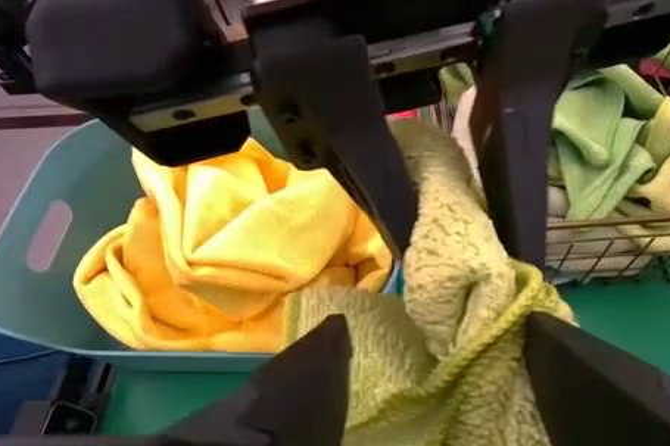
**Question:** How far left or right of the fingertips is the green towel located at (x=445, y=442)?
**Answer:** 3 millimetres to the right

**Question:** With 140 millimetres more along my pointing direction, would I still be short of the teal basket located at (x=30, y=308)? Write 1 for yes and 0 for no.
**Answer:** 1

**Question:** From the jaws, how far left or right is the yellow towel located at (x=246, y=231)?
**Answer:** 94 millimetres to the left

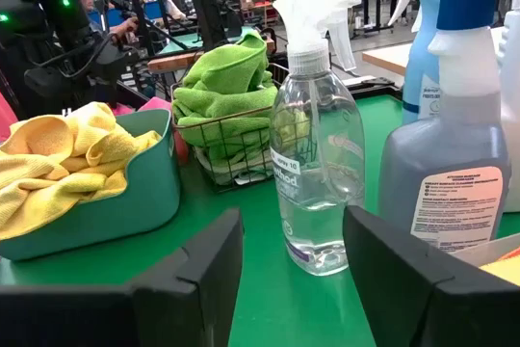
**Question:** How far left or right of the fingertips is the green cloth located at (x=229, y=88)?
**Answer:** 54 millimetres to the left

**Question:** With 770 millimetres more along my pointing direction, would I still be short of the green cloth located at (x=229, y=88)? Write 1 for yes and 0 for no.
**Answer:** 0

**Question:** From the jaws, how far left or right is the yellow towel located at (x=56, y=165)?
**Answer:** 255 millimetres to the left

